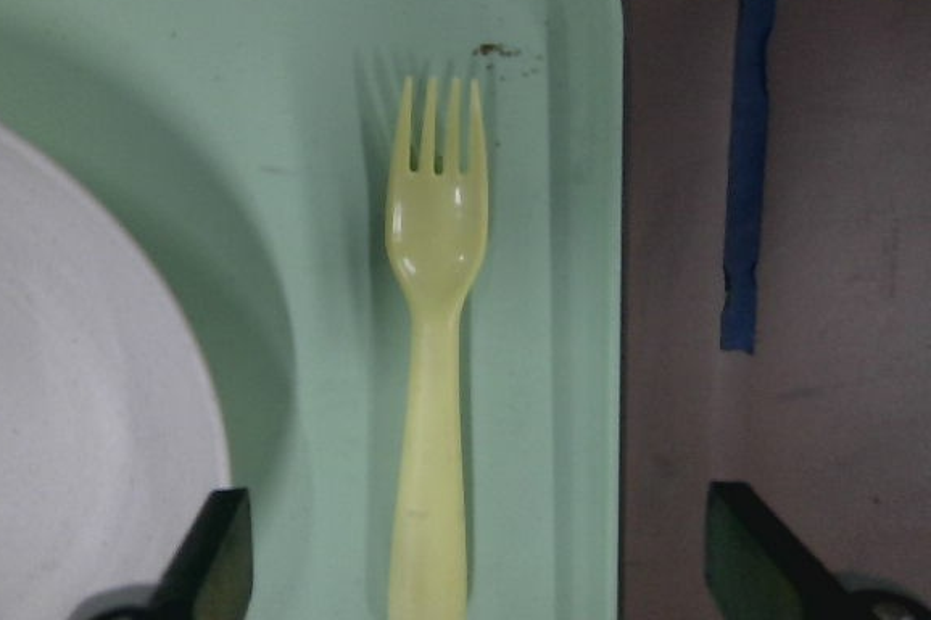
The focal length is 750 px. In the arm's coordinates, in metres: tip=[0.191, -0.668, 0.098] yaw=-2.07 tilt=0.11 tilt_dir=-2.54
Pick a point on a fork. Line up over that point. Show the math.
Fork: pixel (435, 202)
Going straight down, the gripper lands at: (446, 415)
Offset right in the image ≈ -0.002 m
Offset up in the image ≈ 0.060 m
Image right, in the arm's axes = (cos(yaw), sin(yaw)) = (cos(-2.07), sin(-2.07)) = (-0.479, -0.878)
Image up, in the arm's axes = (-sin(yaw), cos(yaw)) = (0.878, -0.479)
Move = offset right × image right + offset up × image up = -0.002 × (-0.479, -0.878) + 0.060 × (0.878, -0.479) = (0.054, -0.027) m
New position = tip + move = (0.191, -0.668) + (0.054, -0.027) = (0.245, -0.695) m
Length of the move = √(0.054² + (-0.027)²) = 0.060 m
Lined up before moving (within 0.02 m)? 0.060 ≥ 0.02, so no
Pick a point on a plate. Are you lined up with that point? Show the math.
Plate: pixel (63, 443)
Going straight down, the gripper lands at: (446, 415)
Offset right in the image ≈ -0.110 m
Offset up in the image ≈ -0.009 m
Image right, in the arm's axes = (cos(yaw), sin(yaw)) = (cos(-2.07), sin(-2.07)) = (-0.479, -0.878)
Image up, in the arm's axes = (-sin(yaw), cos(yaw)) = (0.878, -0.479)
Move = offset right × image right + offset up × image up = -0.110 × (-0.479, -0.878) + (-0.009) × (0.878, -0.479) = (0.045, 0.101) m
New position = tip + move = (0.191, -0.668) + (0.045, 0.101) = (0.236, -0.567) m
Length of the move = √(0.045² + 0.101²) = 0.111 m
Lined up (within 0.02 m)? 0.111 ≥ 0.02, so no
